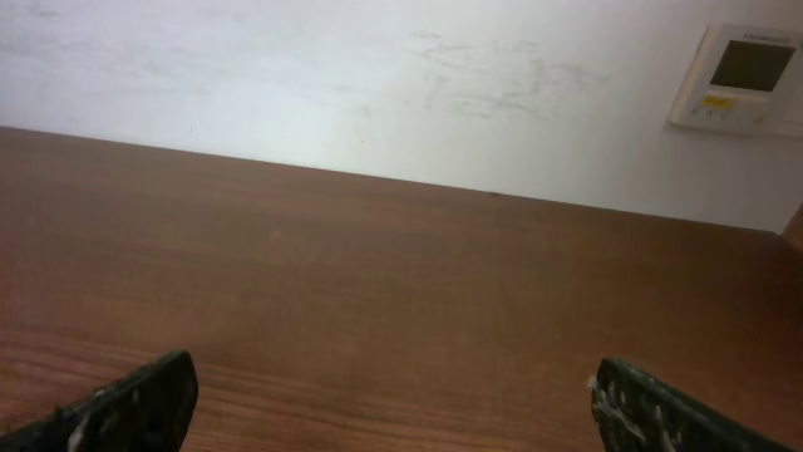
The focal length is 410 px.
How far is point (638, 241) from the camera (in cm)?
54.2
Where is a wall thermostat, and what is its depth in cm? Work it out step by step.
Pixel: (740, 78)
Endpoints: (731, 131), (746, 27)
Span in the image = √((746 - 731)² + (131 - 27)²) = 105 px
Physical span ≈ 13.0 cm
Depth = focal length · physical span / span in the image = 410 · 13.0 / 105 = 50.8 cm
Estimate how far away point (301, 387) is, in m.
0.288
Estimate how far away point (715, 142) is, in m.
0.567
